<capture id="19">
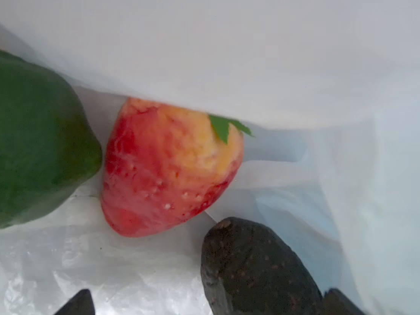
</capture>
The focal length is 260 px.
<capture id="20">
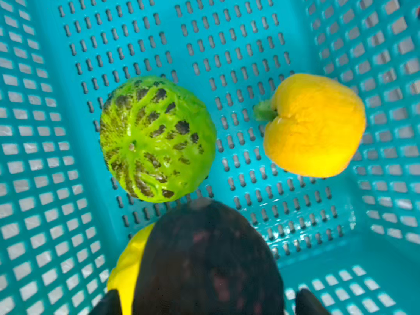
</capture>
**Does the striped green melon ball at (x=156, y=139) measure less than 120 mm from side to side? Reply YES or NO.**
YES.

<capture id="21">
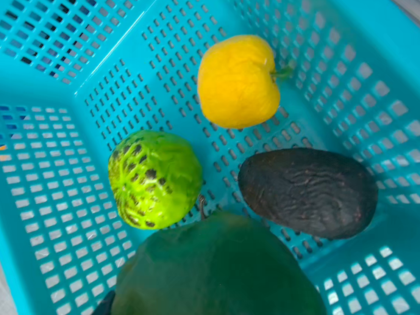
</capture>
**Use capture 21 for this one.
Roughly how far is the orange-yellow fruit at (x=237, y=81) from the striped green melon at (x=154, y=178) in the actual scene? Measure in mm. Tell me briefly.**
About 81 mm apart.

